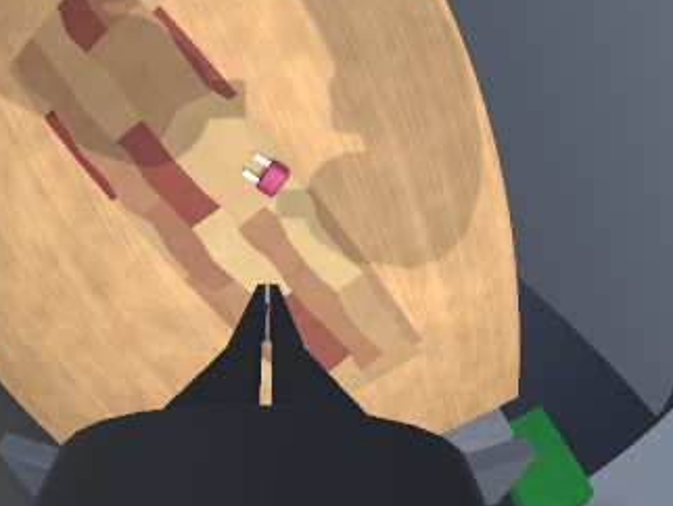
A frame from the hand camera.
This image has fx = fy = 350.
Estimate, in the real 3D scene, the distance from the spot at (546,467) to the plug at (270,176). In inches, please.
~81.5 inches
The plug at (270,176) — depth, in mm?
~365 millimetres
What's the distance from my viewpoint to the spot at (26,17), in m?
~0.238 metres
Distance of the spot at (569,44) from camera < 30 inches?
yes
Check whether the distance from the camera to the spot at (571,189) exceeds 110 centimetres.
no
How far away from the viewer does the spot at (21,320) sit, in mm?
~402 millimetres
